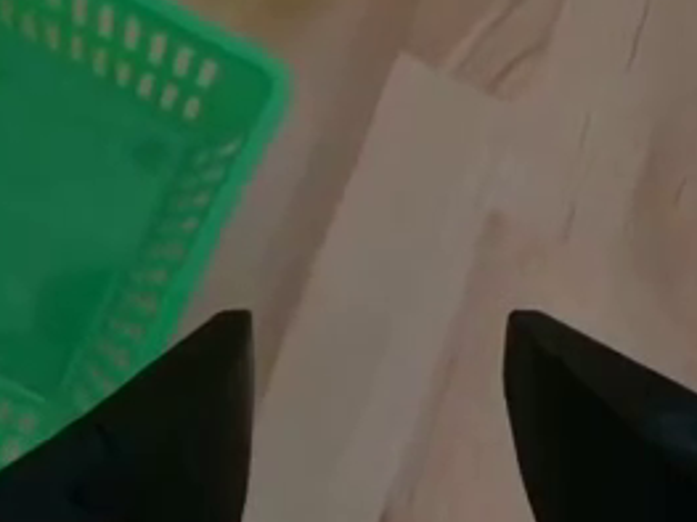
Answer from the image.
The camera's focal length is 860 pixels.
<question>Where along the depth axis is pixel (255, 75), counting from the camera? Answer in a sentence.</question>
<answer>Measured from the camera, pixel (255, 75) is 19.6 centimetres away.</answer>
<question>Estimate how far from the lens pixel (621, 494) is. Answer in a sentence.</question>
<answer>Pixel (621, 494) is at a depth of 7.8 centimetres.</answer>
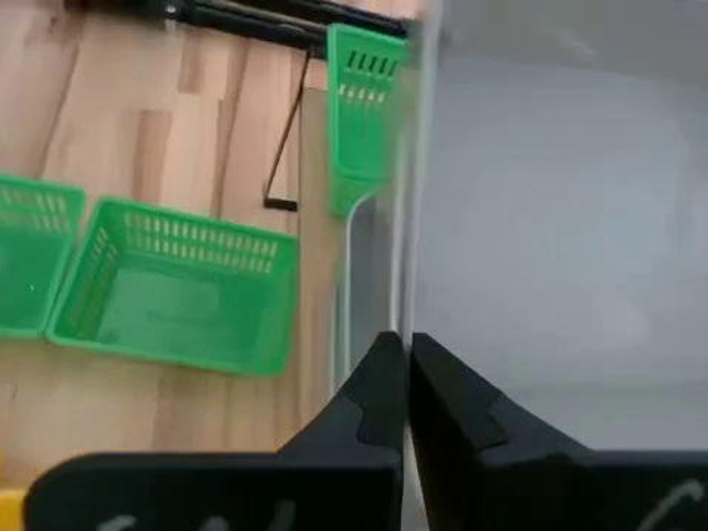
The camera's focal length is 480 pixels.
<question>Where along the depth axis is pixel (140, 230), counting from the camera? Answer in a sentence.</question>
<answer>Measured from the camera, pixel (140, 230) is 37.6 centimetres away.</answer>
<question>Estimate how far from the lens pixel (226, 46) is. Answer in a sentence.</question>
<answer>Pixel (226, 46) is at a depth of 54.3 centimetres.</answer>
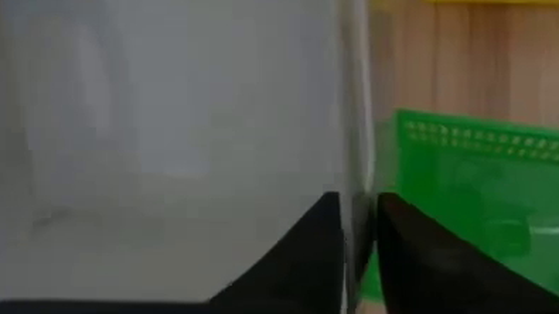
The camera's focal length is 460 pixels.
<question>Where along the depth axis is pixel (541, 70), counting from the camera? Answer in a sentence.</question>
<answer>Measured from the camera, pixel (541, 70) is 28.6 centimetres away.</answer>
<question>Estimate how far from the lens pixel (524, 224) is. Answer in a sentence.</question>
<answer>Pixel (524, 224) is at a depth of 28.0 centimetres.</answer>
